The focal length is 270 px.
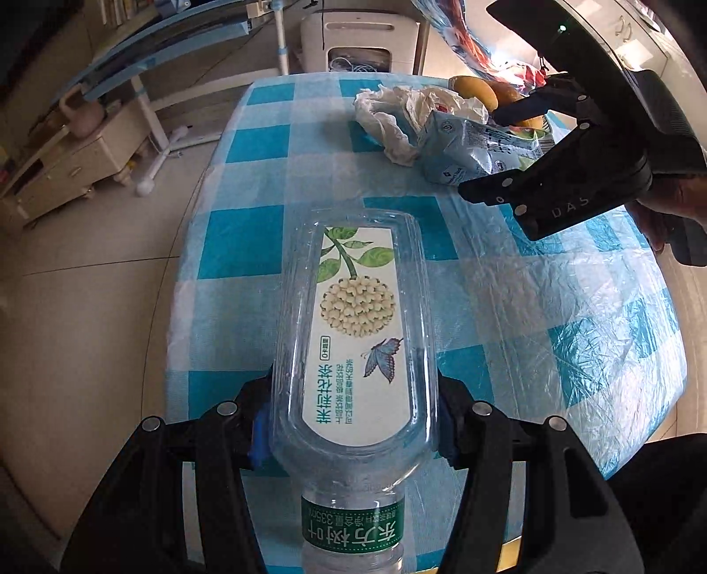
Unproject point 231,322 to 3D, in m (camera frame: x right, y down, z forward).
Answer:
(-0.067, 0.020, 0.141)

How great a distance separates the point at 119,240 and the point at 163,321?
1.426ft

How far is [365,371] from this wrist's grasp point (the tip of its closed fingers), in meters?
0.05

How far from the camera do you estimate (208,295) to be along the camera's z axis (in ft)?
0.48

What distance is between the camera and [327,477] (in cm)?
6.7

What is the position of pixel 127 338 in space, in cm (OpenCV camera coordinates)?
(-62.2, 14.5, 55.4)

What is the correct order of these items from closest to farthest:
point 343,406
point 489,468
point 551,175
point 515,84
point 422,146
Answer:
point 489,468 < point 343,406 < point 551,175 < point 422,146 < point 515,84

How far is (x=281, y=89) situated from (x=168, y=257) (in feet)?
2.06

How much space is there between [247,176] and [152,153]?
4.002ft

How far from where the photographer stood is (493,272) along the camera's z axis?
16.2cm

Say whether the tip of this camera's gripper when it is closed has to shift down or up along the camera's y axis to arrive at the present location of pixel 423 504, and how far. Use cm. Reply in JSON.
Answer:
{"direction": "down", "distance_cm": 7.3}

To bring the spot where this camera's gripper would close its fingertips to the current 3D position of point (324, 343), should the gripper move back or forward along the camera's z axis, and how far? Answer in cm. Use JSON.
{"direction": "back", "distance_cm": 4.7}

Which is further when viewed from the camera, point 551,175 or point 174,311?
point 174,311

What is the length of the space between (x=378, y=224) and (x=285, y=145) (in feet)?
0.52

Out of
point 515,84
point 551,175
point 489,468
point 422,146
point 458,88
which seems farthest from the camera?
point 515,84

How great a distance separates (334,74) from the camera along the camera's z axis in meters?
0.29

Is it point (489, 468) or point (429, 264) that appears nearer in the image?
point (489, 468)

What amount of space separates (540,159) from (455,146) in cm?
6.4

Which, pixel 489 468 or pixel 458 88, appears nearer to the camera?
pixel 489 468

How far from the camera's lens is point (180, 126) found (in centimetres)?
93.2

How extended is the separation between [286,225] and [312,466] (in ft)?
0.47

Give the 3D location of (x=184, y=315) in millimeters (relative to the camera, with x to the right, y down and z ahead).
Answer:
(-100, 17, 141)

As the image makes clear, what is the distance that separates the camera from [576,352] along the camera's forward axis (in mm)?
135

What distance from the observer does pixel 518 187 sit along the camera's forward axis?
121mm

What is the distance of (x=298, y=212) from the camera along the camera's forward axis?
0.18 m

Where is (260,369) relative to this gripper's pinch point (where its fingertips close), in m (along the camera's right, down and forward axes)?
(-0.047, 0.008, 0.000)

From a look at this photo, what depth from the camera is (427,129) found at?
6.54 inches
